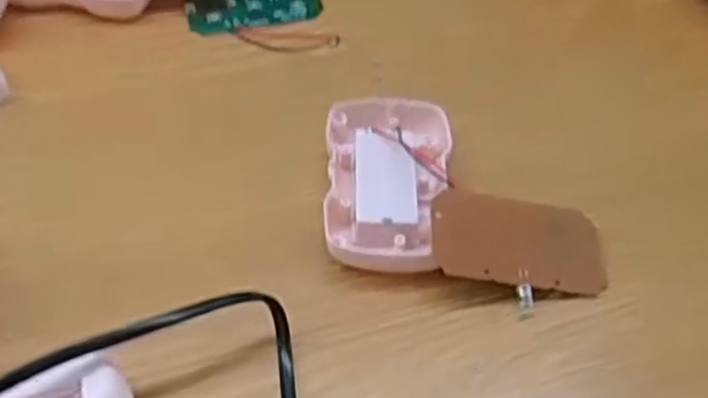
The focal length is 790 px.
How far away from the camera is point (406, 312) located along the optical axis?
30.9 centimetres

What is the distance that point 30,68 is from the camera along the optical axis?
1.288ft

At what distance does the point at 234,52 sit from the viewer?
41.1cm

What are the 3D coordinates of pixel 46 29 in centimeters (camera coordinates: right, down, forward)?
(-16.2, -8.9, 41.3)

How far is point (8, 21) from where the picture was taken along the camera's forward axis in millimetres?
410

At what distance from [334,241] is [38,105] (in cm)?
16.8

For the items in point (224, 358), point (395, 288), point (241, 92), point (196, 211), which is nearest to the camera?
point (224, 358)

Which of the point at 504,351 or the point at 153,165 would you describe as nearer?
the point at 504,351

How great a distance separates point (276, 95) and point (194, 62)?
1.97 inches

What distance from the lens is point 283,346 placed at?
0.292m

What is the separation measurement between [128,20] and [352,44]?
122mm

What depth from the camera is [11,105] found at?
37.5 cm

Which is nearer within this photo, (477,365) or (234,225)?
(477,365)

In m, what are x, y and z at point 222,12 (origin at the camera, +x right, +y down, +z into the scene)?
(-0.071, -0.101, 0.428)

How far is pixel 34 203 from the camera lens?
1.121ft

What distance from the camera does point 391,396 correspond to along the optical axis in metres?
0.287

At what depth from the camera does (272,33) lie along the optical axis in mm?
419

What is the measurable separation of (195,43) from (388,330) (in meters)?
0.197

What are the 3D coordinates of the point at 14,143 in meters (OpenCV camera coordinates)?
(-0.155, -0.025, 0.360)

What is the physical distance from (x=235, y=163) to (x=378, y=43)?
0.111 metres

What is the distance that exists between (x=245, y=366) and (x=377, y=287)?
0.062 meters

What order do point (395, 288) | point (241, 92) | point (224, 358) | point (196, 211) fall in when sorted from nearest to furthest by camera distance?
point (224, 358) < point (395, 288) < point (196, 211) < point (241, 92)

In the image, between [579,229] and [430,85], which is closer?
[579,229]
